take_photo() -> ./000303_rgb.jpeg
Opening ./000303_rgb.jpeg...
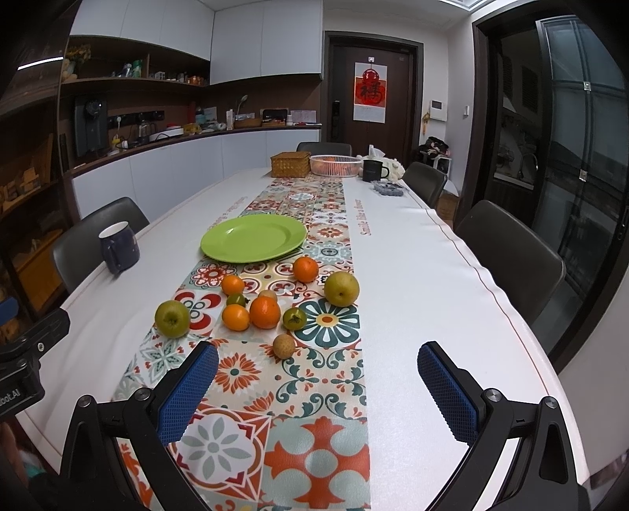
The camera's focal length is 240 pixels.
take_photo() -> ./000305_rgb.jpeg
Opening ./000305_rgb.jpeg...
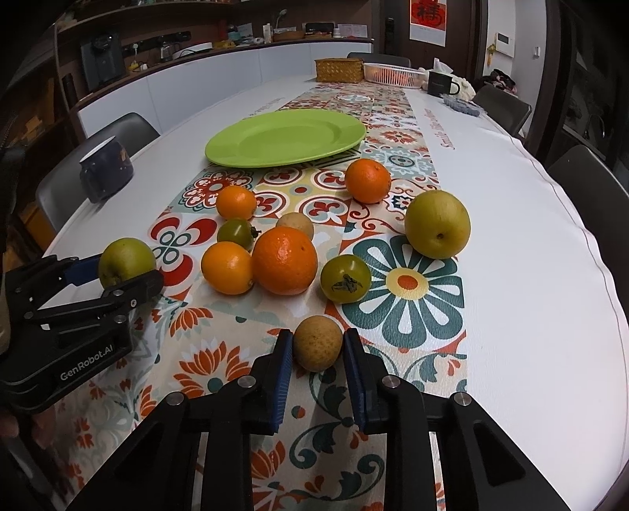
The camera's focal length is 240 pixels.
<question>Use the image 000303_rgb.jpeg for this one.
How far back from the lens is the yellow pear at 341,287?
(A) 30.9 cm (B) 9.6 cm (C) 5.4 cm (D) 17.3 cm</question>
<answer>A</answer>
